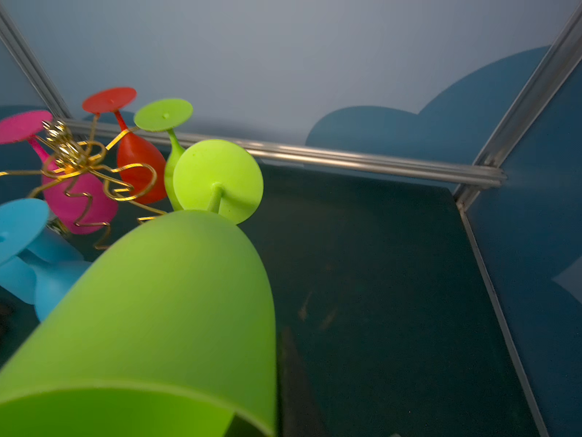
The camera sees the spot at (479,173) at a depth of 23.0 in.
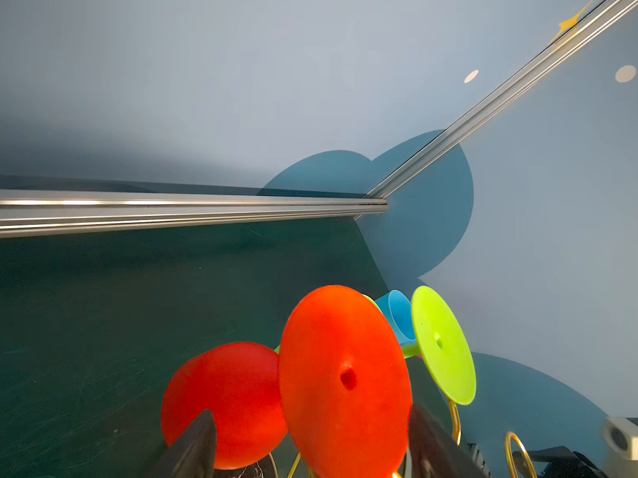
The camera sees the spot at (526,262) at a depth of 24.9 in.
